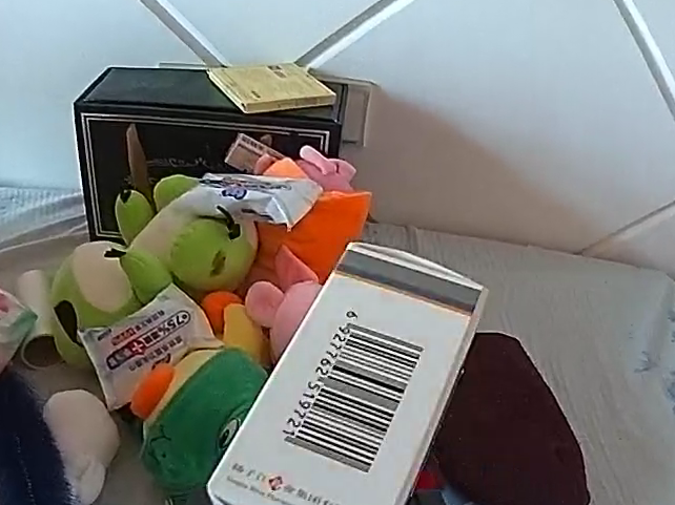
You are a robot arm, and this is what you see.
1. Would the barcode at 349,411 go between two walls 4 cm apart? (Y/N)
Y
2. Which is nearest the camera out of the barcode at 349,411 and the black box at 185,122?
barcode
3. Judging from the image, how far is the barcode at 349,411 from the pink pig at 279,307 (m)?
0.40
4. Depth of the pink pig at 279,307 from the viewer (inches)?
20
